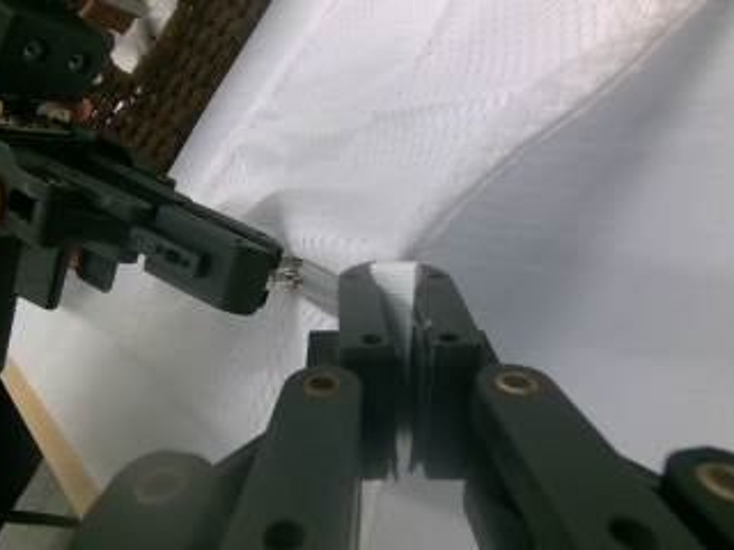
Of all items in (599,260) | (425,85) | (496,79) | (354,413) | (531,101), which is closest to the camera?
(354,413)

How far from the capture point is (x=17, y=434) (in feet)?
4.382

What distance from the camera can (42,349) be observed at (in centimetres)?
40.4

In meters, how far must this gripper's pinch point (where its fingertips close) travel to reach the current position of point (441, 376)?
0.037

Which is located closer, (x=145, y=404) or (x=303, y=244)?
(x=303, y=244)

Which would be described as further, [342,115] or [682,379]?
[342,115]

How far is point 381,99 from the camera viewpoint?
0.886ft

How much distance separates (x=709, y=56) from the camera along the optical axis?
0.561ft

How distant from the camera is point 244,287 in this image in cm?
15.4

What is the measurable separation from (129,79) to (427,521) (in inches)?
15.05

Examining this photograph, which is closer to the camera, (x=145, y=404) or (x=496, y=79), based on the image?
(x=496, y=79)

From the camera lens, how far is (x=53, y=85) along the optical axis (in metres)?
0.190

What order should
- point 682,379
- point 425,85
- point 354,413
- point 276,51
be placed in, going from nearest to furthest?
point 354,413, point 682,379, point 425,85, point 276,51

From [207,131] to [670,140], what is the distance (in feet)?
1.109

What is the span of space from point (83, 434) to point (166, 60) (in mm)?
293

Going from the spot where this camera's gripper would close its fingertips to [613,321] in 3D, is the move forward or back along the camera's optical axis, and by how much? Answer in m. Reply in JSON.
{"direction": "forward", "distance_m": 0.039}

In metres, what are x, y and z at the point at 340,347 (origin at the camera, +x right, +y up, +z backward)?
(-0.004, -0.011, -0.079)

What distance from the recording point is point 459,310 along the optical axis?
0.088 m

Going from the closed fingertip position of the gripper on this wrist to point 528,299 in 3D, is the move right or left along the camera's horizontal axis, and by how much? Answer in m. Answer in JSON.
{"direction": "right", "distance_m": 0.050}

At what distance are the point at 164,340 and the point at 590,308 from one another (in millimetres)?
238

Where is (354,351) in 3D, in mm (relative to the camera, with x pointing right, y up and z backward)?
(-2, -12, -78)

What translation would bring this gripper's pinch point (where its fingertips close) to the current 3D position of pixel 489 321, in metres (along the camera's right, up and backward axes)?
(0.038, -0.010, -0.062)

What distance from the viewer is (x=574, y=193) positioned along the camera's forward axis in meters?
0.178

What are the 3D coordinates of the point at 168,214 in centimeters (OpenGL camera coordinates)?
(-6.3, 1.9, -15.7)

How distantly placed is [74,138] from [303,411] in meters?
0.181

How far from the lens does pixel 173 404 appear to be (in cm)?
26.2

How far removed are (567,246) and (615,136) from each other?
0.045 meters
